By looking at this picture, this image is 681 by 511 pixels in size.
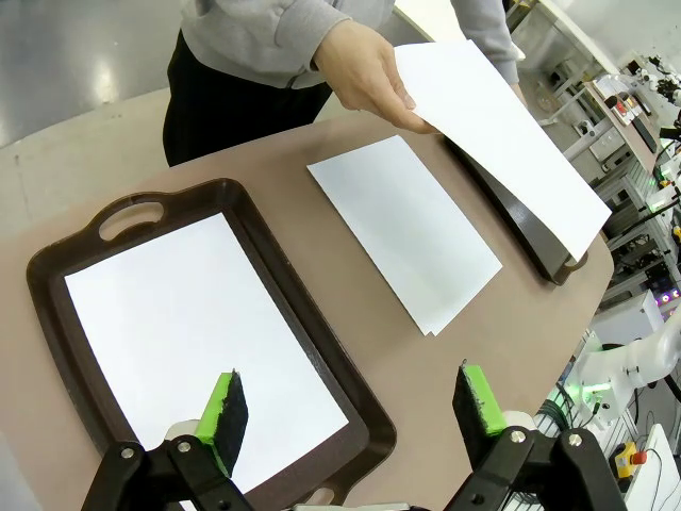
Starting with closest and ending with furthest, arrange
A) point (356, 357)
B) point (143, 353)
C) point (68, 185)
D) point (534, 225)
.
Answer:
point (143, 353), point (356, 357), point (534, 225), point (68, 185)

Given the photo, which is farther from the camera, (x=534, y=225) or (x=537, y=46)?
(x=537, y=46)

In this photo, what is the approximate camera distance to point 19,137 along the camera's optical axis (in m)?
1.202

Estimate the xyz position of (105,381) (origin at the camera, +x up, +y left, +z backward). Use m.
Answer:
(-0.128, 0.239, -0.330)

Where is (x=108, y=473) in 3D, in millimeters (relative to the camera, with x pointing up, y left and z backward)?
(-55, 59, -75)

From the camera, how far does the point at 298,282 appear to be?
441 millimetres

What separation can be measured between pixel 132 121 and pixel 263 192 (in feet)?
4.481

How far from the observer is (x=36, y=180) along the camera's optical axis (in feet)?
3.878

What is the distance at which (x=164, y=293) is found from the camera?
0.396 meters

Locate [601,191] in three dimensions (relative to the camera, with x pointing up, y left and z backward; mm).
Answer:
(369, -1462, -1760)

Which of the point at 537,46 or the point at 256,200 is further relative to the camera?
the point at 537,46

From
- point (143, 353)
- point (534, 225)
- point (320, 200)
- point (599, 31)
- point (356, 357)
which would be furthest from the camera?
point (599, 31)

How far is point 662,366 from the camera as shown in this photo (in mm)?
596

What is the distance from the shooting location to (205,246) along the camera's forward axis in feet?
1.439

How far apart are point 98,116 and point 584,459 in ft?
6.190

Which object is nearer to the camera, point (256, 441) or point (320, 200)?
point (256, 441)

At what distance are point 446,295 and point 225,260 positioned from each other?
321mm

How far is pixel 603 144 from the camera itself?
3066 millimetres

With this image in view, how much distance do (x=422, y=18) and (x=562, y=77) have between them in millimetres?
3723

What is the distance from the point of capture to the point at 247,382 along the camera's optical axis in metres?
0.393

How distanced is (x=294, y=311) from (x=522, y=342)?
1.284 feet

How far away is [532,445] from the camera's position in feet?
0.283
